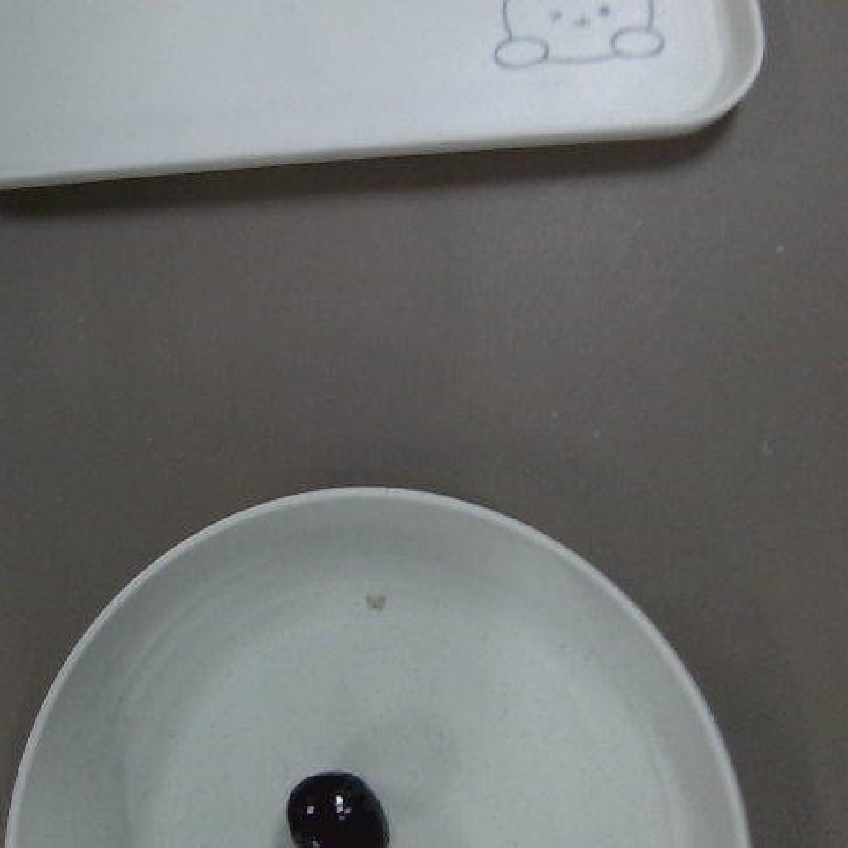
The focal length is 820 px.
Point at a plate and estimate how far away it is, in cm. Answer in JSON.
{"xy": [405, 640], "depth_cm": 25.8}
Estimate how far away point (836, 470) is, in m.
0.26
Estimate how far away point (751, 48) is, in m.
0.29
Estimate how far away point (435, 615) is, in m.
0.26
